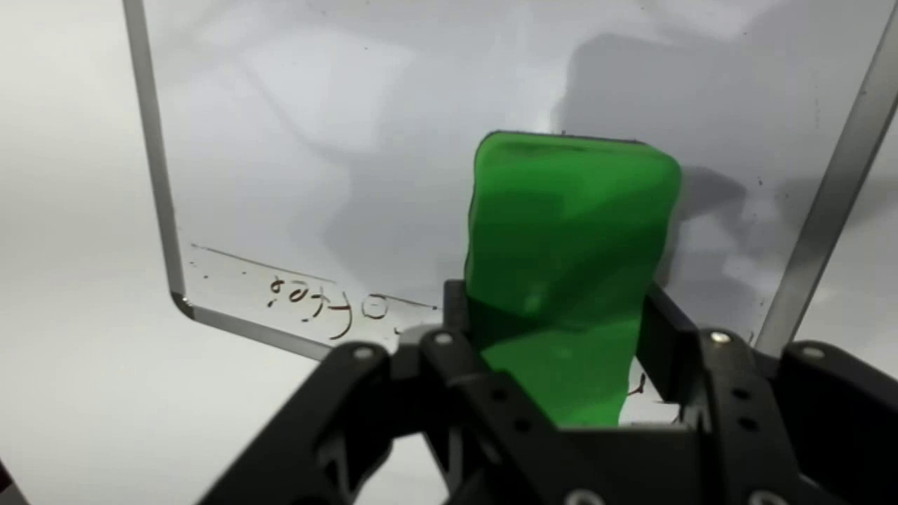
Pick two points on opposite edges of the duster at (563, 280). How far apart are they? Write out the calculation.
Physical span ≈ 5.3 cm
Endpoints: (465, 270), (646, 289)
Apparent span = √((646 - 465)² + (289 - 270)²) = 182 px
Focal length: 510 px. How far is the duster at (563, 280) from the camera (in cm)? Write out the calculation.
Depth = focal length · physical span / apparent span = 510 · 5.3 / 182 = 14.9 cm
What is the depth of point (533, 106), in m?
0.235
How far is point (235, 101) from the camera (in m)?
0.286
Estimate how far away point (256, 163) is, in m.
0.296
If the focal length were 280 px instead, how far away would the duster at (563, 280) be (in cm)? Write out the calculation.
Depth = focal length · physical span / apparent span = 280 · 5.3 / 182 = 8.2 cm
